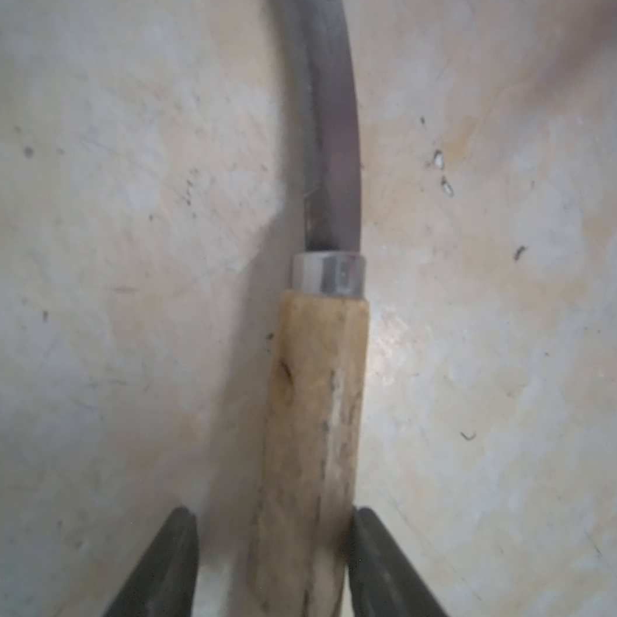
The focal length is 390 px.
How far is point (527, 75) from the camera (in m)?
0.104
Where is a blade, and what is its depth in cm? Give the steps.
Location: (315, 28)
Edge pixels: (297, 92), (354, 85)
Size in the image = √((354 − 297)² + (92 − 85)²) = 57 px
Real size ≈ 1.2 cm
Depth = focal length × real size ÷ size in the image = 390 × 1.2 ÷ 57 = 8.2 cm
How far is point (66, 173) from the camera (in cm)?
7.7
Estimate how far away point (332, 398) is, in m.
0.079
